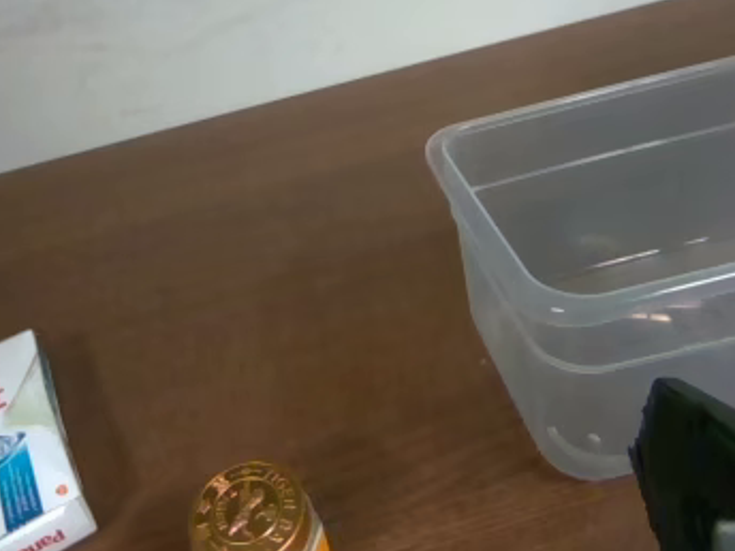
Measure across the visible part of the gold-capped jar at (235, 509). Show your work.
True size ≈ 3.9 cm
Endpoints: (193, 509), (313, 509)
Apparent size = 313 - 193 = 120 px
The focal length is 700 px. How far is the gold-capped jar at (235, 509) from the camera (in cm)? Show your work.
Depth = focal length * true size / apparent size = 700 * 3.9 / 120 = 22.8 cm
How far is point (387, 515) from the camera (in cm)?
26.5
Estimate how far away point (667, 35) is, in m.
0.588
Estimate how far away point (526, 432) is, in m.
0.284
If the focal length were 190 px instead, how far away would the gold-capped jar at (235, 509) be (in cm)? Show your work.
Depth = focal length * true size / apparent size = 190 * 3.9 / 120 = 6.2 cm
